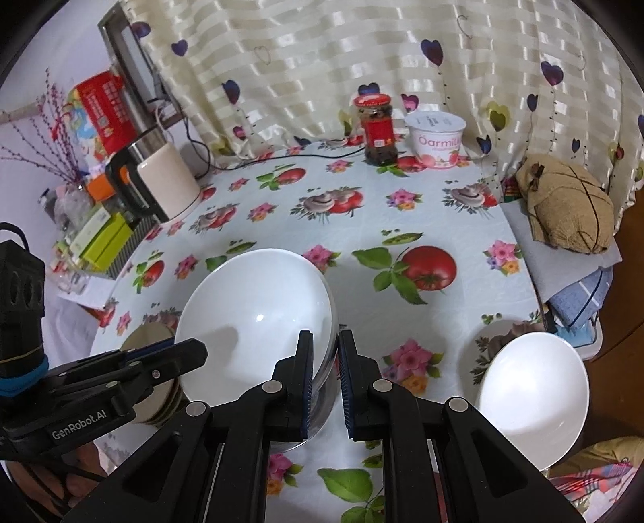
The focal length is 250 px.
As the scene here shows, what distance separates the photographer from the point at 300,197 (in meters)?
0.43

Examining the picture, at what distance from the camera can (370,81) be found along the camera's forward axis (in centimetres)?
38.3

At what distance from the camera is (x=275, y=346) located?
0.555 ft

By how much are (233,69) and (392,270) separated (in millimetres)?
515

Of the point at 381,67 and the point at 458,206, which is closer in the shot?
the point at 458,206

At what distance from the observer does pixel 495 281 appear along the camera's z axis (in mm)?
233

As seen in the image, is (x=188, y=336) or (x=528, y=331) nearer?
(x=188, y=336)

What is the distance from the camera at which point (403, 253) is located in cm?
29.4

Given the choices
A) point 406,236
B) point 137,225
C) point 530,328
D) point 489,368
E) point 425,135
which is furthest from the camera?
point 137,225

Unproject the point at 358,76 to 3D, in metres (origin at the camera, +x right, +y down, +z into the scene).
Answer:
(0.076, -0.399, 0.379)

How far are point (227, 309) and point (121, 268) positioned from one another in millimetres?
547

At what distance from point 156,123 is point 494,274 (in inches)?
36.17

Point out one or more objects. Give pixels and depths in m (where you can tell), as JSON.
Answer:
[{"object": "red-lidded jar", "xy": [376, 129], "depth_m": 0.370}, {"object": "yoghurt tub", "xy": [437, 139], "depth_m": 0.338}, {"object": "cream electric kettle", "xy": [161, 181], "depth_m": 0.445}, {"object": "curtain", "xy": [362, 52]}]

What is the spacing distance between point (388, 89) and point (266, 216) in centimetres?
36.8

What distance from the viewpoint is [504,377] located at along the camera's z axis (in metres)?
0.13

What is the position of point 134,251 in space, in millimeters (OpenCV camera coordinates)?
(-498, -59, 523)

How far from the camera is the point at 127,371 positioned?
0.09m

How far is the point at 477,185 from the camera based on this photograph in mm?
335
